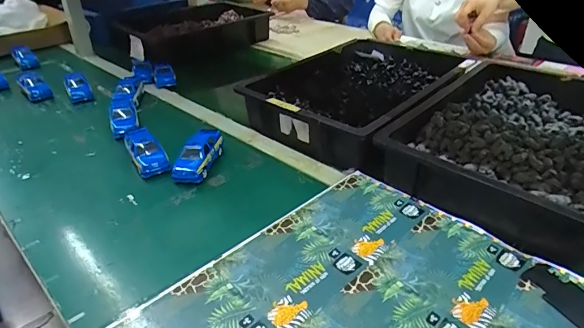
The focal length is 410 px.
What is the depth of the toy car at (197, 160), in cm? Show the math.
Opposite edges: (215, 129), (179, 183)
Actual span: about 11.5 cm
Span in the image = sqrt((215 - 179)^2 + (183 - 129)^2) = 65 px
Depth = focal length * actual span / span in the image = 410 * 11.5 / 65 = 72.5 cm
